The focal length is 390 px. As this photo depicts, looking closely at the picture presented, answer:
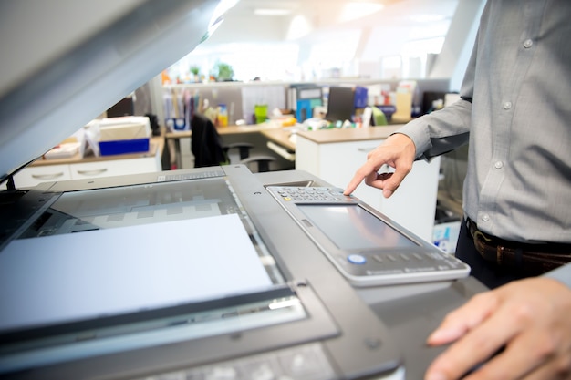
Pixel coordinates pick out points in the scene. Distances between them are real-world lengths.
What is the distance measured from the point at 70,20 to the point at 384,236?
1.40 ft

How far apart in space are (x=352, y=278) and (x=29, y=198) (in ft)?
2.10

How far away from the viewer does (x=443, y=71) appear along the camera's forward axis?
4977 mm

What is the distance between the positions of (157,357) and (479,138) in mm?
762

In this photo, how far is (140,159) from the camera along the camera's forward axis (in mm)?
2195

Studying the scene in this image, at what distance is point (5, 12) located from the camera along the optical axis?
11.4 inches

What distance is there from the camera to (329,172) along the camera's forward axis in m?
2.17

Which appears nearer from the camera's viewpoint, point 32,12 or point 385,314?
point 32,12

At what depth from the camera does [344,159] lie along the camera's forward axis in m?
2.17

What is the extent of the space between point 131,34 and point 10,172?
0.45m

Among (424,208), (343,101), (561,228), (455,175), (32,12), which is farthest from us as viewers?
(343,101)

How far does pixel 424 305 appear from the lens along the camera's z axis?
1.28 ft

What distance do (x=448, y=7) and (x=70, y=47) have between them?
6.96 m

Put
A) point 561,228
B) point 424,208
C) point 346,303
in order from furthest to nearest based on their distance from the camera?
point 424,208 > point 561,228 > point 346,303

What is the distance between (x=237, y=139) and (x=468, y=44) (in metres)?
3.62

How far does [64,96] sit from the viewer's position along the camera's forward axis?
368 mm

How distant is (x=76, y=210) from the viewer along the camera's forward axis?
27.5 inches

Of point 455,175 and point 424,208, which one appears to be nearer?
point 424,208

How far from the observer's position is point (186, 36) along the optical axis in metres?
0.52

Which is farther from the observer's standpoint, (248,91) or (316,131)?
(248,91)

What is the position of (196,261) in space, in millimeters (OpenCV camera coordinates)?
(-104, 84, 456)

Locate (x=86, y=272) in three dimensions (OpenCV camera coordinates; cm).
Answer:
(-23, 9, 44)

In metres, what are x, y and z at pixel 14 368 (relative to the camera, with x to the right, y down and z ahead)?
(-0.21, 0.14, 0.30)
